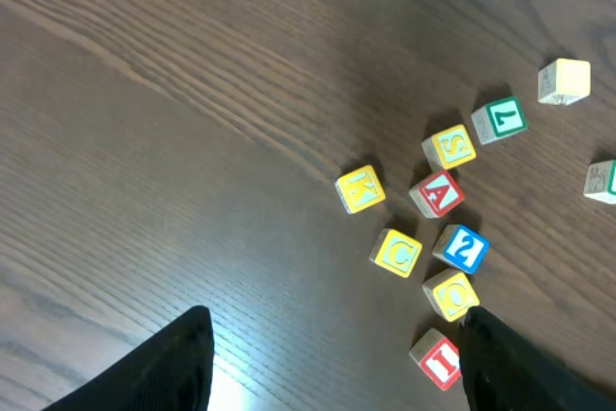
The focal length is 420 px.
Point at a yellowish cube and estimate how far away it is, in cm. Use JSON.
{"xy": [397, 249], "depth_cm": 32.6}
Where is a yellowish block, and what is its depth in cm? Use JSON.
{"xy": [564, 87], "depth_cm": 35.1}
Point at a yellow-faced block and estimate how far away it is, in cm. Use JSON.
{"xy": [360, 189], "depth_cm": 32.9}
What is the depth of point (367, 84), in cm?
36.9
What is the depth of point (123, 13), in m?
0.359
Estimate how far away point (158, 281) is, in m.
0.339
